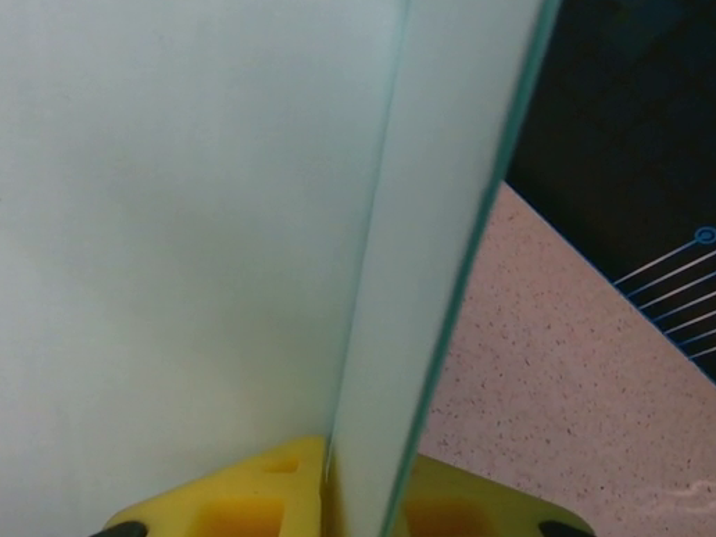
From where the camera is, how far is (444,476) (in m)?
0.076

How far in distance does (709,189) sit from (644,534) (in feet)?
0.935

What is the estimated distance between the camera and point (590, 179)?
0.517 metres

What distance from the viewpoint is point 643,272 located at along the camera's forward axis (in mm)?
544

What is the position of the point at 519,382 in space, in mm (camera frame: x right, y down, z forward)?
(121, 85, 415)

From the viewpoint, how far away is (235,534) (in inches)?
2.86

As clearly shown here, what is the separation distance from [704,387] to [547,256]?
0.677 feet

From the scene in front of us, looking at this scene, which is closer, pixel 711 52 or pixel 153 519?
pixel 153 519

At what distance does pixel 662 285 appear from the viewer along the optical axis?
542 mm

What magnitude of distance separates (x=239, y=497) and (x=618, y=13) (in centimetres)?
47.8

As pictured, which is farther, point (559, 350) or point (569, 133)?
point (569, 133)

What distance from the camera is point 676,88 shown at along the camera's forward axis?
44.0cm

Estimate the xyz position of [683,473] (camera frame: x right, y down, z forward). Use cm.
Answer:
(26.9, 17.0, 46.2)

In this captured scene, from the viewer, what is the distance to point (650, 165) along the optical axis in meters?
0.484

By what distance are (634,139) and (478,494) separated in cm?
48.3

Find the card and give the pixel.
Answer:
(136, 201)

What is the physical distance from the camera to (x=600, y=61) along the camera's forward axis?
17.91 inches

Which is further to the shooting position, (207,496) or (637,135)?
(637,135)
